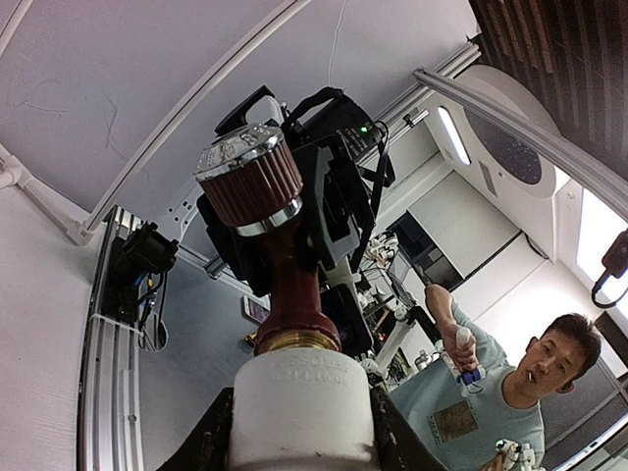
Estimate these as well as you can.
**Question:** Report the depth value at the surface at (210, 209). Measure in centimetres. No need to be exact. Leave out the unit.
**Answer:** 20

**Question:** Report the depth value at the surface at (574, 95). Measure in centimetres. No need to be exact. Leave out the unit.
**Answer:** 166

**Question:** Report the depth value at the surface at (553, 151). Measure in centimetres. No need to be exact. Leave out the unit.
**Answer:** 40

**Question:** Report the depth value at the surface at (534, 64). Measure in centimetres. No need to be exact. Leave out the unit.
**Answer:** 185

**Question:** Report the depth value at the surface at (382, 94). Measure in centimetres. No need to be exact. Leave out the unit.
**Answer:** 69

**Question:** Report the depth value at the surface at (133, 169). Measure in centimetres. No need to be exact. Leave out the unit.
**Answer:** 49

